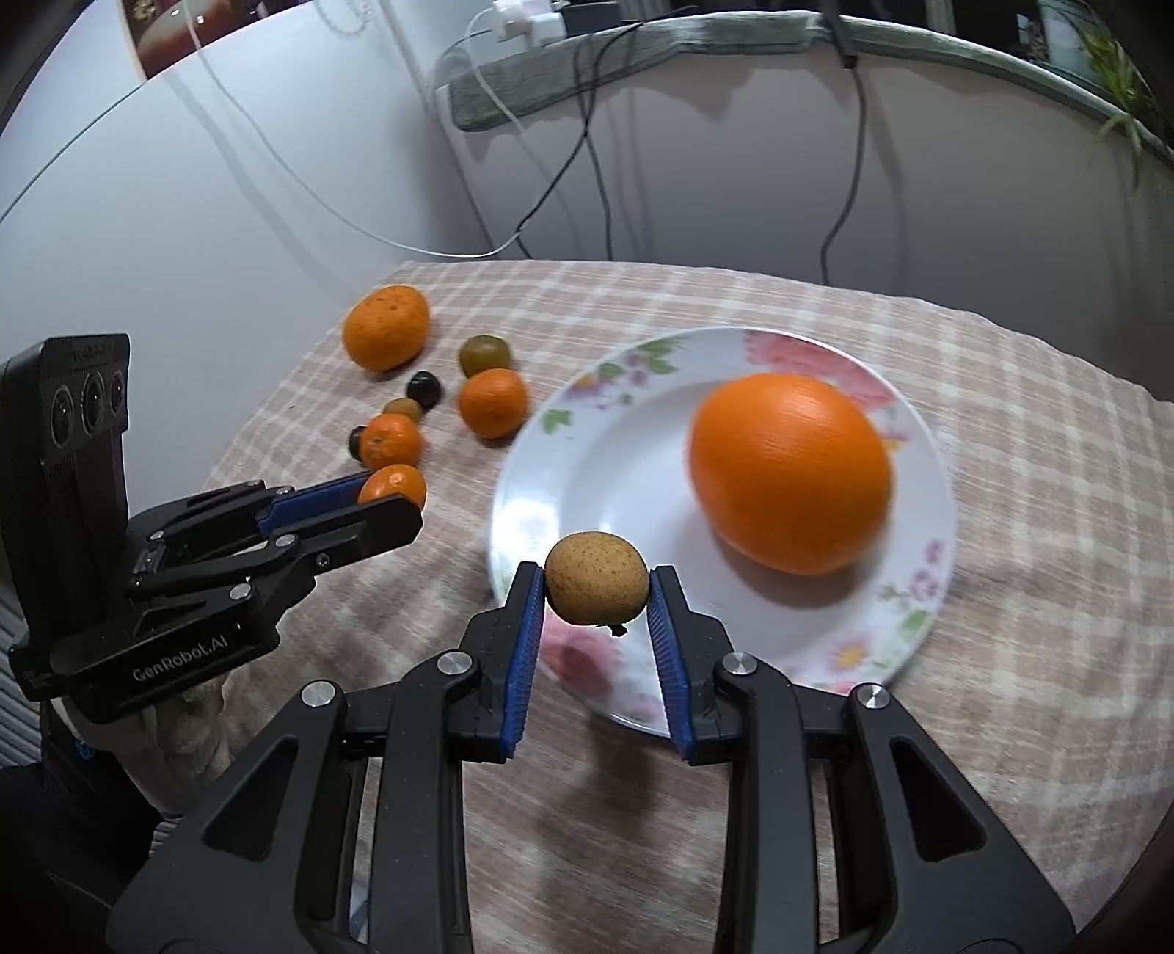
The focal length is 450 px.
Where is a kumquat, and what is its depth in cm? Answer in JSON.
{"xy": [392, 483], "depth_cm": 15.2}
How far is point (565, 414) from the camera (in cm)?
20.5
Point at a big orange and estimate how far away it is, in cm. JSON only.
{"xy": [791, 470], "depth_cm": 12.1}
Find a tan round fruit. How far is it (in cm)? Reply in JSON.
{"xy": [596, 579], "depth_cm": 10.9}
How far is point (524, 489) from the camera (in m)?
0.187
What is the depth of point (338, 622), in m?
0.199
